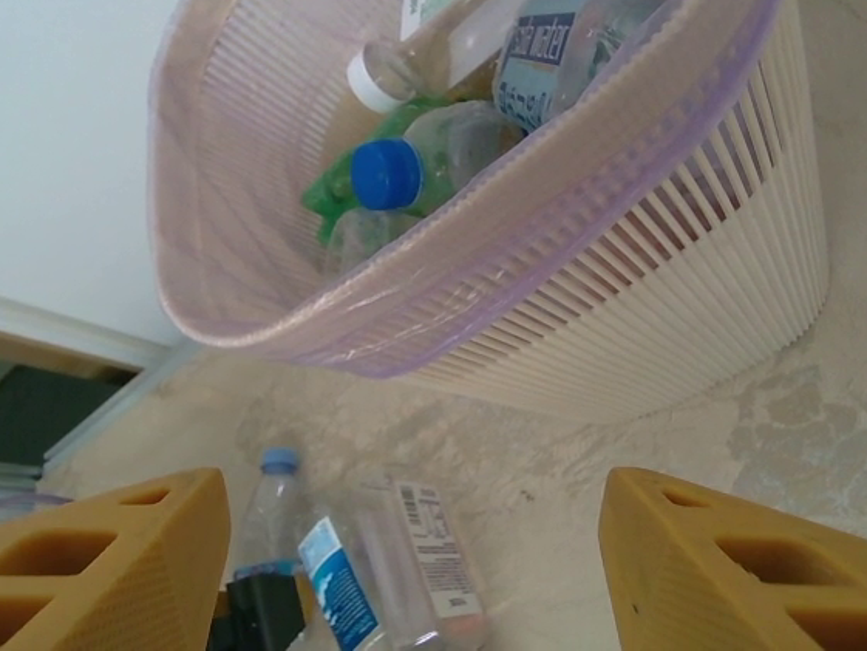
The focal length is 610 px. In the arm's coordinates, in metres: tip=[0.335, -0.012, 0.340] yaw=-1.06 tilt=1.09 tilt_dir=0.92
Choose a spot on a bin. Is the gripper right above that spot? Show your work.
Bin: pixel (635, 255)
Where the gripper would land: (788, 566)
Offset right in the image: about 0.012 m (as if seen from straight overhead; perspective puts the point's pixel left of the landing spot)
Offset up in the image: about 0.085 m
Image right, in the arm's axes = (cos(yaw), sin(yaw)) = (cos(-1.06), sin(-1.06)) = (0.489, -0.872)
Image up, in the arm's axes = (-sin(yaw), cos(yaw)) = (0.872, 0.489)
Move = offset right * image right + offset up * image up = 0.012 * (0.489, -0.872) + 0.085 * (0.872, 0.489) = (0.080, 0.031) m
Goal = tip + move = (0.335, -0.012) + (0.080, 0.031) = (0.415, 0.019) m
Distance to move = sqrt(0.080^2 + 0.031^2) = 0.086 m
Lined up (within 0.02 m)? 0.086 >= 0.02, so no
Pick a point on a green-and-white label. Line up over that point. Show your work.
Green-and-white label: pixel (422, 8)
Where the gripper would land: (788, 566)
Offset right in the image: about -0.068 m
Offset up in the image: about 0.258 m
Image right, in the arm's axes = (cos(yaw), sin(yaw)) = (cos(-1.06), sin(-1.06)) = (0.489, -0.872)
Image up, in the arm's axes = (-sin(yaw), cos(yaw)) = (0.872, 0.489)
Move = offset right * image right + offset up * image up = -0.068 * (0.489, -0.872) + 0.258 * (0.872, 0.489) = (0.192, 0.185) m
Goal = tip + move = (0.335, -0.012) + (0.192, 0.185) = (0.527, 0.173) m
Distance to move = sqrt(0.192^2 + 0.185^2) = 0.267 m
Already lined up (within 0.02 m)? 0.267 >= 0.02, so no
